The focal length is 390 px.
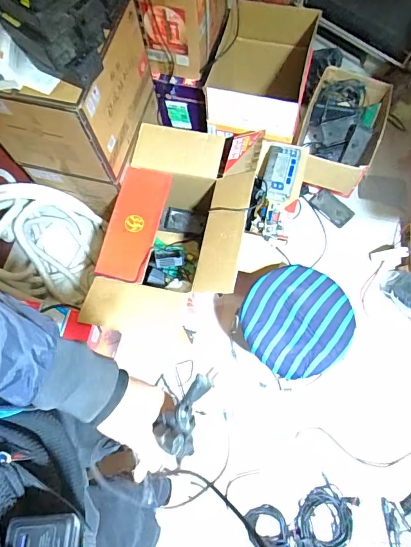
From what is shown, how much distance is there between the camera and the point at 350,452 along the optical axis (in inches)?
45.02

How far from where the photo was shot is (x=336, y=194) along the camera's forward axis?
55.83 inches

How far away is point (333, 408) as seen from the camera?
118.8cm

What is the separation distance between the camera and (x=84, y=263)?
1389mm

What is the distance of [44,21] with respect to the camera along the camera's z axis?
2.452 feet

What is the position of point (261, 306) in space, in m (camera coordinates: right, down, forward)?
(0.147, 0.087, 1.022)

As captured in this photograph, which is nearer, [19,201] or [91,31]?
[91,31]

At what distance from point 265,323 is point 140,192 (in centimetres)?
55.3

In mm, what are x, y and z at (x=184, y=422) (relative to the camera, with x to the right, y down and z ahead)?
(-21, 148, 388)

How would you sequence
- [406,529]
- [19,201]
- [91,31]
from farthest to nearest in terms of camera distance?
[19,201]
[406,529]
[91,31]

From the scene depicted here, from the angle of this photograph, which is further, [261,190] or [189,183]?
[189,183]

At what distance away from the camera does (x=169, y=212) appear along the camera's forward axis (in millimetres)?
1428

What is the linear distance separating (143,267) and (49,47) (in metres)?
0.57

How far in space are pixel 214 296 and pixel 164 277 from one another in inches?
7.03

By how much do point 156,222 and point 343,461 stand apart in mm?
887

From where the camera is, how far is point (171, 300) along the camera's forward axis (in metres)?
1.11

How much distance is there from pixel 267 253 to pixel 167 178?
390 millimetres

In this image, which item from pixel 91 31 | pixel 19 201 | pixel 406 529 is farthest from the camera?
pixel 19 201

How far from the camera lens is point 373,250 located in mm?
1352

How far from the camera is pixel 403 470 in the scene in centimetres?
112.9

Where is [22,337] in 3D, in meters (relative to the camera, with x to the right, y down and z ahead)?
(-0.158, 0.055, 0.338)

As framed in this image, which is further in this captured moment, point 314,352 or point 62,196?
point 62,196

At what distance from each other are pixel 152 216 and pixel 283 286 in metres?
0.44
